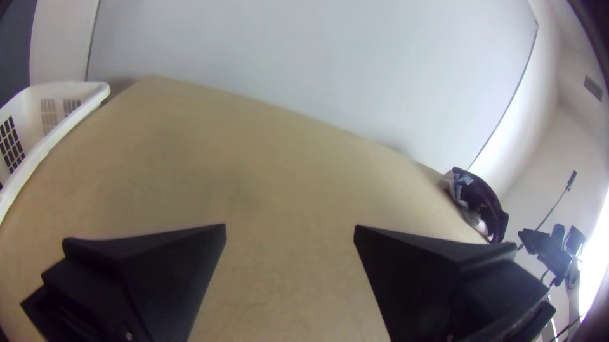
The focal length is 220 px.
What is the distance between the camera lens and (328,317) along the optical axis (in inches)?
7.28

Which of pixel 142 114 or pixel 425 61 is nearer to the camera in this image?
pixel 142 114

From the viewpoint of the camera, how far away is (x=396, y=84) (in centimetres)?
64.9

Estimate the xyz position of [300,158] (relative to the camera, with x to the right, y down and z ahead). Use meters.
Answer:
(0.020, -0.030, 0.396)

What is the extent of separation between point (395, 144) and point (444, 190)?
28.2 cm

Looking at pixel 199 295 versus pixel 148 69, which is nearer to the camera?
pixel 199 295

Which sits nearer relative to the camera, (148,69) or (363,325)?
(363,325)

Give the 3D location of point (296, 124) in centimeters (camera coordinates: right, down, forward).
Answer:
(1.7, -12.1, 51.3)

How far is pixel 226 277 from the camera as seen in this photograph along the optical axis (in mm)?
183

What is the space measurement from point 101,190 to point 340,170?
1.302 feet

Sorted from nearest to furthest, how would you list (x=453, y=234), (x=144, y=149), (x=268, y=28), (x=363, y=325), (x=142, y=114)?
(x=363, y=325)
(x=144, y=149)
(x=142, y=114)
(x=453, y=234)
(x=268, y=28)

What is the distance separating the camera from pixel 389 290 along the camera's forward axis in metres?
0.070

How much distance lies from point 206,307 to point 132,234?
0.101 m

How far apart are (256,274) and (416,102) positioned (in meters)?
0.808

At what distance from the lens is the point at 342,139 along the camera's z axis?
22.06 inches

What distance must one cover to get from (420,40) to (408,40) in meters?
0.057

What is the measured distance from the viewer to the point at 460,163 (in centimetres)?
92.5

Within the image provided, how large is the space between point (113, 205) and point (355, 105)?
2.348 feet

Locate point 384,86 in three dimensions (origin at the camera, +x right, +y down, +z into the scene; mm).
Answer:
(323, -303, 653)

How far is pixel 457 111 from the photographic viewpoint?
72.4 cm

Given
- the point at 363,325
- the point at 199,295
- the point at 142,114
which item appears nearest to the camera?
the point at 199,295

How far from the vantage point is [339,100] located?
0.680m

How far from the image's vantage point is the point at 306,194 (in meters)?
0.325
